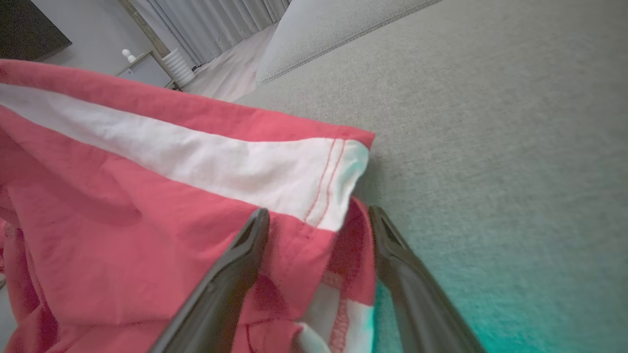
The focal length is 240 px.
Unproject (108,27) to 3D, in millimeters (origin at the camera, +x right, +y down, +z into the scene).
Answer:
(-2166, -1775, 2411)

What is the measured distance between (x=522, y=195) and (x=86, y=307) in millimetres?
225

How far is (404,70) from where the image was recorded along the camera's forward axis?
17.5 centimetres

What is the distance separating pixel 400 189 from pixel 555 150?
2.47 inches

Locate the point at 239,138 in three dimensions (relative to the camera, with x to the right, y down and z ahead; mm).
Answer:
(-44, -34, 142)

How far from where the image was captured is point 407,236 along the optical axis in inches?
3.99

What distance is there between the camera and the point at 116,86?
0.523 feet

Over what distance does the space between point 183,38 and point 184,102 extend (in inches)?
162.15

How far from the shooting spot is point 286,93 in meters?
0.247

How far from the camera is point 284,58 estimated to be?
494 millimetres

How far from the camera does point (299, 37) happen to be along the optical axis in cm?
50.3

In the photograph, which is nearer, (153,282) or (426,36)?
(153,282)

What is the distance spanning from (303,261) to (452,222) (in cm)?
6.2

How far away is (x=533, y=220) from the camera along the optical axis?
85 mm

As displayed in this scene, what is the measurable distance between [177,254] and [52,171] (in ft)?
0.404

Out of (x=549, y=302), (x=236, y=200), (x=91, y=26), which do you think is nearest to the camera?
(x=549, y=302)

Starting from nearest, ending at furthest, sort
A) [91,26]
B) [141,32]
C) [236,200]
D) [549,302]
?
[549,302], [236,200], [91,26], [141,32]

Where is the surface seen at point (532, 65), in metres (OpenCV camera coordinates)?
(0.120, -0.071, 0.127)

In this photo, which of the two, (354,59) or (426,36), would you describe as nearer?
(426,36)

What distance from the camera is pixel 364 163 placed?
0.358 feet

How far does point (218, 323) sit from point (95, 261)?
0.129 metres

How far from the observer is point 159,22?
3097 millimetres

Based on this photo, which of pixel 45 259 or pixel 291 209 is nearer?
pixel 291 209
